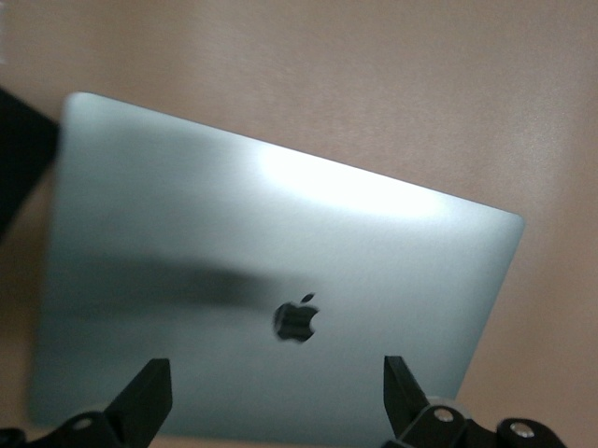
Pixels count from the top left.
How far is the lid at [273, 375] displaced sideways from the gripper fingers?
1.0 cm to the left
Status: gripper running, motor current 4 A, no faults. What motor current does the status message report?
The reported motor current is 4 A.
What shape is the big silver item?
It is a rectangle with rounded corners.
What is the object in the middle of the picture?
It is a closed silver laptop.
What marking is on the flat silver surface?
A dark apple logo
